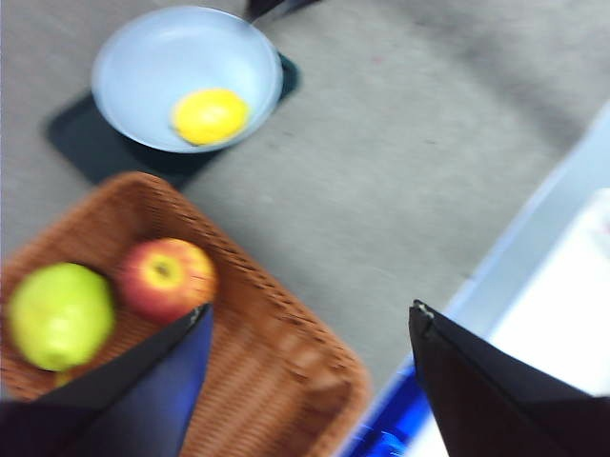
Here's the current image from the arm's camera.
the lemon at (210, 114) alignment move from the gripper's centerline	Left by 104 millimeters and up by 27 millimeters
the basket at (277, 380) separation from fingertips	279 millimeters
forward gap from fingertips along the gripper's pointing direction to the lemon at (210, 114)	341 millimeters
